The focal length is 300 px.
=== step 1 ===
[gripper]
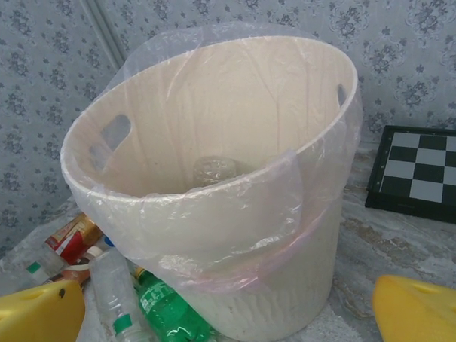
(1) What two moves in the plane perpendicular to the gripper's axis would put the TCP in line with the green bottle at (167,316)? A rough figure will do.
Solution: Jog 7 cm left and 25 cm down.
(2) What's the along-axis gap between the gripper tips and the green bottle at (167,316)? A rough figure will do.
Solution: 20 cm ahead.
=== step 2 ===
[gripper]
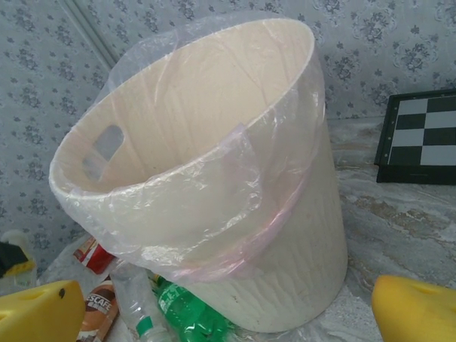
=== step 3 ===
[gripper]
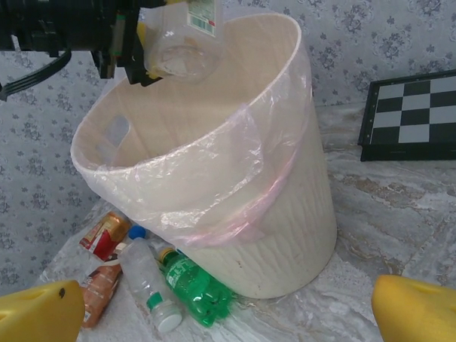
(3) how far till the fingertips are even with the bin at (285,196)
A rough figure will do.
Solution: About 18 cm, forward only.
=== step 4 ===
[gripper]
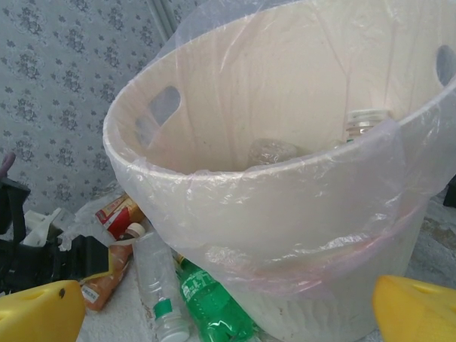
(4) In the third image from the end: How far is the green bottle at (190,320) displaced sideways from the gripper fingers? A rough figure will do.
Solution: Around 4 cm left.
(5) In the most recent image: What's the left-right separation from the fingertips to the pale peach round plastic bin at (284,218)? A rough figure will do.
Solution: Something like 3 cm right.
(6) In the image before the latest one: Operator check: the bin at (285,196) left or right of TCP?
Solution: The answer is right.
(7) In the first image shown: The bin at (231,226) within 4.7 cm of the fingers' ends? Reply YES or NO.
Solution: NO.
